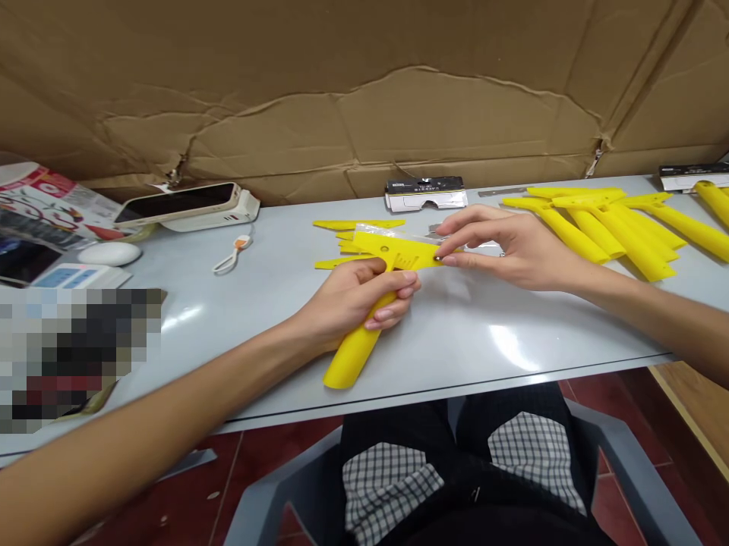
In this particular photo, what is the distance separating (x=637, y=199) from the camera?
254 mm

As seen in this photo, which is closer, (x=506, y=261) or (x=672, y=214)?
(x=506, y=261)

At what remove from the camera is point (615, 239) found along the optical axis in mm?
217

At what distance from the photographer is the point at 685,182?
23.7 cm

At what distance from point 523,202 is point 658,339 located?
286mm

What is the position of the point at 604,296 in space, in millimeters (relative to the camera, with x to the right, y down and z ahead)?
(182, 26, 140)

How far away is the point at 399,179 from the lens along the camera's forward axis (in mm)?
391

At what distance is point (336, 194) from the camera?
1.495ft

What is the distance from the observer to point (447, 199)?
35.0cm

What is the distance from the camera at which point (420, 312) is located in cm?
26.8

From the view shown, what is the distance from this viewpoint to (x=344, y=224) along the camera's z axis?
0.399 meters

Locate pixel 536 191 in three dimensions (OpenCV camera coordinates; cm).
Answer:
(25.9, -17.3, 31.3)

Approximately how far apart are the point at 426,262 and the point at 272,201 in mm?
363

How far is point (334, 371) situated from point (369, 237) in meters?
0.160

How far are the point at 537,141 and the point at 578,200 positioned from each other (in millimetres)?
146

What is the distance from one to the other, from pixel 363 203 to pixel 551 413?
0.578 metres

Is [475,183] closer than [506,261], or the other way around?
[506,261]

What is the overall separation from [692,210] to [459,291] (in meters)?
0.415

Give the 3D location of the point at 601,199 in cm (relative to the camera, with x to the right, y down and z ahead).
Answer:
(31.7, -13.9, 24.8)

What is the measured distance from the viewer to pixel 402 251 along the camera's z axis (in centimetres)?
21.9
